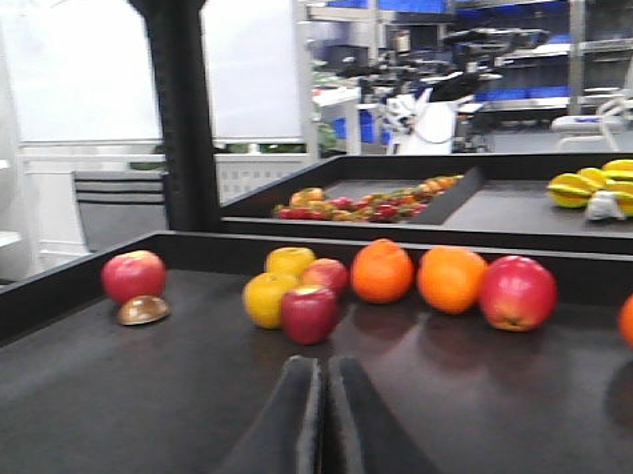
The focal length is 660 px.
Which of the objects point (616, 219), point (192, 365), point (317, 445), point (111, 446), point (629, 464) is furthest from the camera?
point (616, 219)

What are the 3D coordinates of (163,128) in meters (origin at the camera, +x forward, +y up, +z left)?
(1.082, 0.177, 0.251)

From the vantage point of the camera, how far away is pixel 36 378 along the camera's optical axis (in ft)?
2.796

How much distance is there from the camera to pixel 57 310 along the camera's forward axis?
0.913 metres

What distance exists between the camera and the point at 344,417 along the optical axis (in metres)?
0.083

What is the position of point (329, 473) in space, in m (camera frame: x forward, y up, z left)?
(0.081, -0.029, -0.002)

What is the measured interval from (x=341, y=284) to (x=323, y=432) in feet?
2.634

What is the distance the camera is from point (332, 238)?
1.041 metres

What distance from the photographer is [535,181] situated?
1536 mm

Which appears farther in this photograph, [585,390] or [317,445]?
[585,390]

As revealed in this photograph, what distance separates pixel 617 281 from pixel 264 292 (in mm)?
485

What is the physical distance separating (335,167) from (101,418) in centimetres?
117.1

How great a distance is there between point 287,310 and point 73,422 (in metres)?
0.267

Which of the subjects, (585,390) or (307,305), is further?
(307,305)

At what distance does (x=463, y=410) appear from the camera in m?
0.609

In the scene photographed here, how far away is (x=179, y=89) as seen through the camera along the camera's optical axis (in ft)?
3.495

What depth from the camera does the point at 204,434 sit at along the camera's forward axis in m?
0.607

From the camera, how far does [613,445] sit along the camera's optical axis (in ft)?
1.996

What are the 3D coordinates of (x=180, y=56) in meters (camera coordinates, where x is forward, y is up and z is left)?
(1.056, 0.287, 0.217)

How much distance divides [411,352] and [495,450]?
0.721ft

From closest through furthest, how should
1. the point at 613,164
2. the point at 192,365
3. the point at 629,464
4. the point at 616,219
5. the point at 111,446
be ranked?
the point at 629,464 < the point at 111,446 < the point at 192,365 < the point at 616,219 < the point at 613,164

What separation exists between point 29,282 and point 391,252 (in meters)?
0.485
